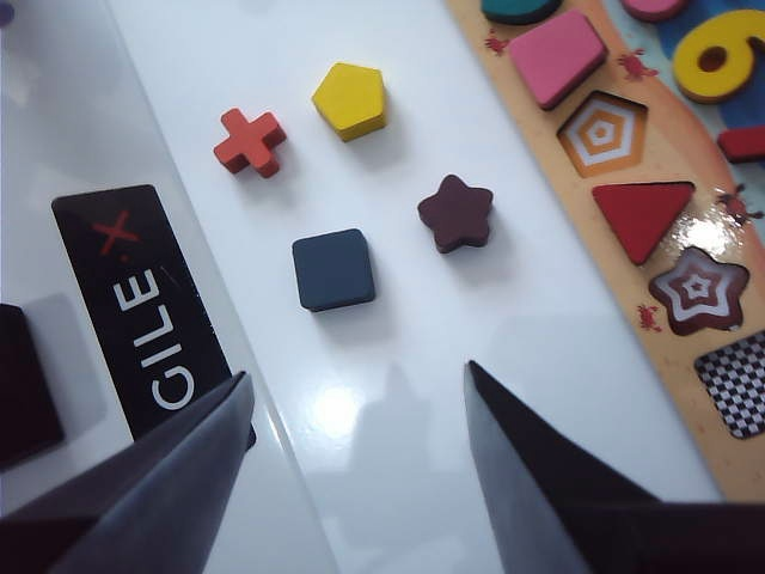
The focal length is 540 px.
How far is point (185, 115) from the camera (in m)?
0.28
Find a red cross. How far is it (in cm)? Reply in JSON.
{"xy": [251, 140], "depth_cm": 26.2}
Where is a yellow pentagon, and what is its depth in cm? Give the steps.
Pixel: (349, 98)
Endpoints: (337, 64), (365, 133)
Size in the image = √((365 − 337)² + (133 − 64)²) = 74 px
True size ≈ 3.6 cm
Distance from the camera = focal length × true size / size in the image = 540 × 3.6 / 74 = 26.3 cm
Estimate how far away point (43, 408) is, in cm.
28.2
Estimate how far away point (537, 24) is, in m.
0.26
